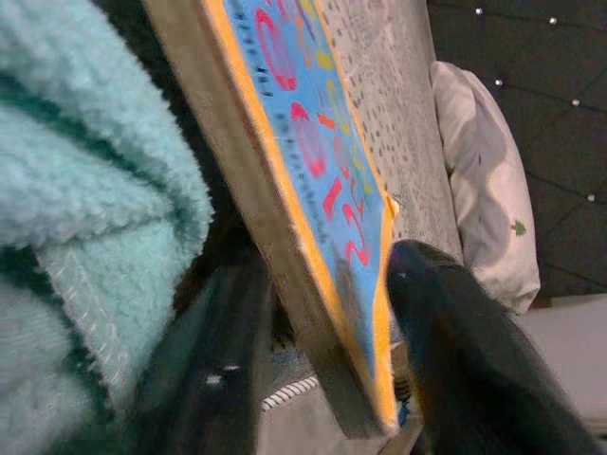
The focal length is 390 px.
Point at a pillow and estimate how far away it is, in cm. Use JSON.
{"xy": [491, 204], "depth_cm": 88.8}
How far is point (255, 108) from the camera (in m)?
0.083
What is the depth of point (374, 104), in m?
0.307
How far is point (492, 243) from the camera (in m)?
0.879
